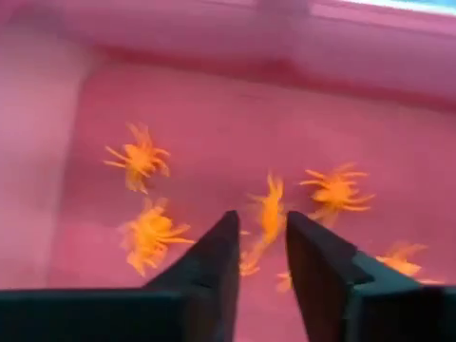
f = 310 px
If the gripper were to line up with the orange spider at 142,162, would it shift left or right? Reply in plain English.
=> From the hand's current position, the orange spider at 142,162 is to the left.
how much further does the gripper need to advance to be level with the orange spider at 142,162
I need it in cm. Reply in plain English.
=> The approach-axis offset between the TCP and the orange spider at 142,162 is 5.4 centimeters.
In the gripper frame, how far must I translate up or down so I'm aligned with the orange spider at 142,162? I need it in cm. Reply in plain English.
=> In the end effector frame, the vertical misalignment between the approach axis and the orange spider at 142,162 is 0.4 centimeters up.
